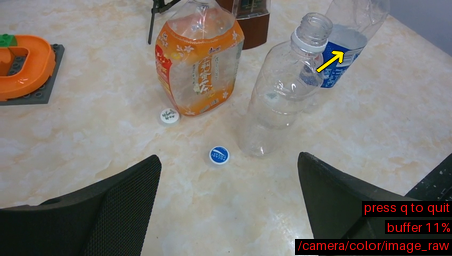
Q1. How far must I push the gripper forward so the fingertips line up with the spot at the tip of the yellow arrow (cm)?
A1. 19.4 centimeters

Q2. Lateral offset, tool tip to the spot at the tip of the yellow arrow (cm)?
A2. Right by 15.1 centimeters

